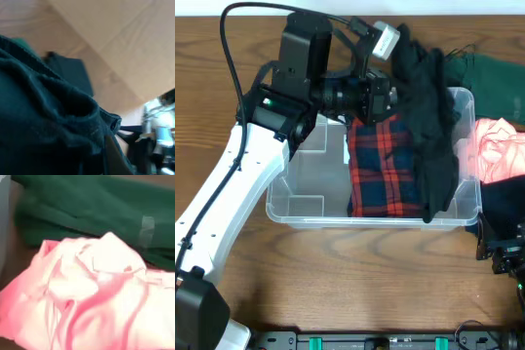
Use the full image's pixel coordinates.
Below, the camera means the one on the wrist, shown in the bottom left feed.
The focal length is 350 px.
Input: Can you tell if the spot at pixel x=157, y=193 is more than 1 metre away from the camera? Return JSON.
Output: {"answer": false}
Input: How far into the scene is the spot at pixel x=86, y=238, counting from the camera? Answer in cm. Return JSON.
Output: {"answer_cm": 34.4}
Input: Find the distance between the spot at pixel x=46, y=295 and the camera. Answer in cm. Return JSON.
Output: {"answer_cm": 27.3}
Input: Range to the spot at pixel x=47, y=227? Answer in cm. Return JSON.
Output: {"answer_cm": 35.4}
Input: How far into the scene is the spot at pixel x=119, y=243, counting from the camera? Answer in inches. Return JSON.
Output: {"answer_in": 12.9}
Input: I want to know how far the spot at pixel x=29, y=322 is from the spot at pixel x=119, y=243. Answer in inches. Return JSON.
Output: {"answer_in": 4.6}
